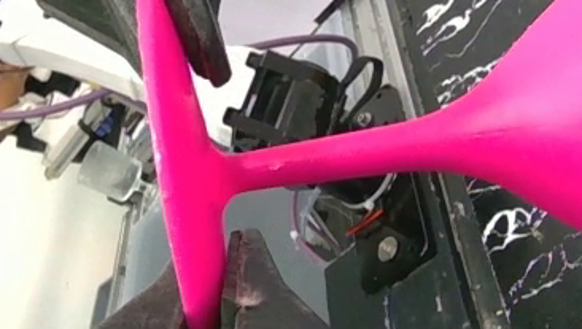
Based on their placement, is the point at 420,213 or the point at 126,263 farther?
the point at 126,263

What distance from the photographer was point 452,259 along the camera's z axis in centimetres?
48.0

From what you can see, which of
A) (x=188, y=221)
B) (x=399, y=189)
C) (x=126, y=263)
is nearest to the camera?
(x=188, y=221)

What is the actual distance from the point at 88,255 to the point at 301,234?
222.0cm

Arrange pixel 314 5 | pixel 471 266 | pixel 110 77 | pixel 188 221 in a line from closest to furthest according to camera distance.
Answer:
1. pixel 188 221
2. pixel 471 266
3. pixel 110 77
4. pixel 314 5

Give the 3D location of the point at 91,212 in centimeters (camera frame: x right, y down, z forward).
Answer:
(-82.5, 19.6, 280.9)

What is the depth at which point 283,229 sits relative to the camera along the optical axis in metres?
0.680

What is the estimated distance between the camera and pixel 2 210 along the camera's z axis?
257.9cm

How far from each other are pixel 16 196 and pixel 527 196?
2.751 meters

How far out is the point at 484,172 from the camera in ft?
0.424

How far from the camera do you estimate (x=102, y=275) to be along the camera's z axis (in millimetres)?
2684

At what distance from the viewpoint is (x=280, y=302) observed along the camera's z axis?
0.099 m

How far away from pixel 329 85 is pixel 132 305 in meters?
0.424

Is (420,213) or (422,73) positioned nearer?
(420,213)

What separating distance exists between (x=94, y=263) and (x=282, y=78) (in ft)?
7.746

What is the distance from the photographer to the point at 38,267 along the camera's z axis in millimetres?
2541

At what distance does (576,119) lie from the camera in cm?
11.7

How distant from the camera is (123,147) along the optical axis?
1.159 m

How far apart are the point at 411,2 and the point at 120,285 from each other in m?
0.584

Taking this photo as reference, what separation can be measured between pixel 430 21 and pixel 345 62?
0.121 m

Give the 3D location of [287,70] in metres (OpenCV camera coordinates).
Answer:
(-0.004, -0.069, 0.505)

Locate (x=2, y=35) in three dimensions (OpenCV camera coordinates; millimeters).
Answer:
(-206, -92, 480)
